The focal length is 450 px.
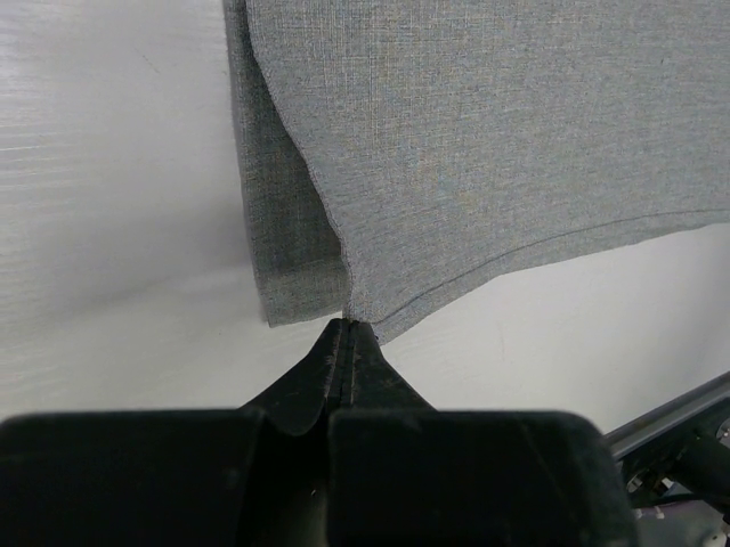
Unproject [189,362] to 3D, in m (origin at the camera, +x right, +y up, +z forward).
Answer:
(-0.070, -0.032, 0.174)

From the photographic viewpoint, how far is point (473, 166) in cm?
21.0

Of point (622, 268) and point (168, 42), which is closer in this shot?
point (168, 42)

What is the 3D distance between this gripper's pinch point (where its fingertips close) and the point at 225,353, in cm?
6.2

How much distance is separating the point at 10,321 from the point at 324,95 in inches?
5.10

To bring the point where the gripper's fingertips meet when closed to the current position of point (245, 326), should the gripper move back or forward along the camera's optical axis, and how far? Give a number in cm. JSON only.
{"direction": "forward", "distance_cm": 3.1}

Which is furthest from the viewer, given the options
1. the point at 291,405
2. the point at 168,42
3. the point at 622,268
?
the point at 622,268

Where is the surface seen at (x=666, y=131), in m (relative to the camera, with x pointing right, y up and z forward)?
(0.181, 0.090, 0.268)

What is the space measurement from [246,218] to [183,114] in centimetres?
4.2

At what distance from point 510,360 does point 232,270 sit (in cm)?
18.6

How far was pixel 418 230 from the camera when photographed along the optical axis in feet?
0.68

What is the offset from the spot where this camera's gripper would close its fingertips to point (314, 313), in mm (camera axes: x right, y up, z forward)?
(-18, 1, 49)

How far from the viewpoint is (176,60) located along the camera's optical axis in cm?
13.6

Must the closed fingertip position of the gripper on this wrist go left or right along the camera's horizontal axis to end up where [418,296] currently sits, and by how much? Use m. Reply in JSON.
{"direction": "right", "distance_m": 0.031}

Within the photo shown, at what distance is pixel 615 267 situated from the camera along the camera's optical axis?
0.30m

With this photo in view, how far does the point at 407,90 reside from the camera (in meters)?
0.18

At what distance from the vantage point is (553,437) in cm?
3.3

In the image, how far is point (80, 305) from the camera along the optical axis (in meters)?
0.15

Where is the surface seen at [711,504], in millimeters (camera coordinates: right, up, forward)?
(351, -230, 452)

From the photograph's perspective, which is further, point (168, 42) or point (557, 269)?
point (557, 269)

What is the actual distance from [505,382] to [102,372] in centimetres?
22.5

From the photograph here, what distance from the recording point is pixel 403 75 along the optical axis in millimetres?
177

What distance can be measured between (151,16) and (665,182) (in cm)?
30.0

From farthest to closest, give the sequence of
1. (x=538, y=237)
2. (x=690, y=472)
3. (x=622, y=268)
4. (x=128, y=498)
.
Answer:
(x=690, y=472)
(x=622, y=268)
(x=538, y=237)
(x=128, y=498)

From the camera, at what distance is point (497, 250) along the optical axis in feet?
0.78

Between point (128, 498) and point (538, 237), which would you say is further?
point (538, 237)

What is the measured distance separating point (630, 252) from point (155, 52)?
0.29 metres
